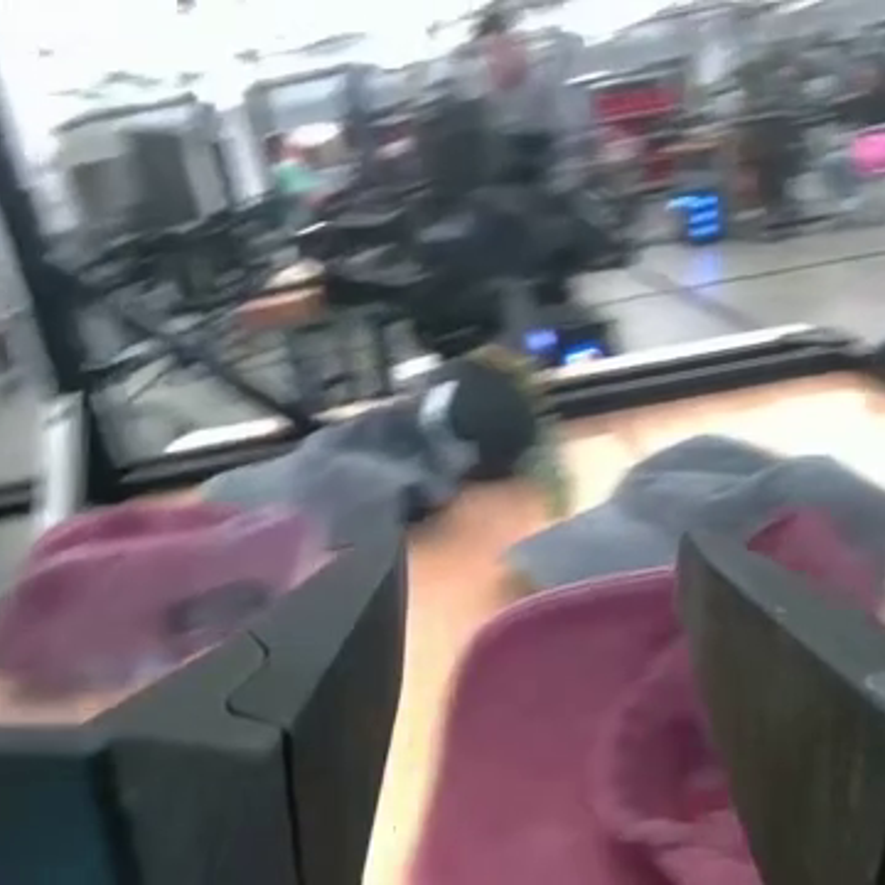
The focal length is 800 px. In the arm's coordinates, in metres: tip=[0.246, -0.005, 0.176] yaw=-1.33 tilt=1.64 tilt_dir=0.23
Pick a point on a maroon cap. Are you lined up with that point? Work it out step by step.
Maroon cap: at (574, 714)
Spot straight below the gripper: below the picture
Error right in the picture: about 0.005 m
Error up in the picture: about 0.180 m
Picture right, in the arm's axes = (cos(yaw), sin(yaw)) = (cos(-1.33), sin(-1.33)) = (0.238, -0.971)
Picture up, in the arm's axes = (-sin(yaw), cos(yaw)) = (0.971, 0.238)
Move = error right * picture right + error up * picture up = 0.005 * (0.238, -0.971) + 0.180 * (0.971, 0.238) = (0.176, 0.038) m
Target = tip + move = (0.246, -0.005) + (0.176, 0.038) = (0.422, 0.033) m
Distance to move = sqrt(0.176^2 + 0.038^2) = 0.180 m
Lined up (within 0.02 m)? 0.180 >= 0.02, so no
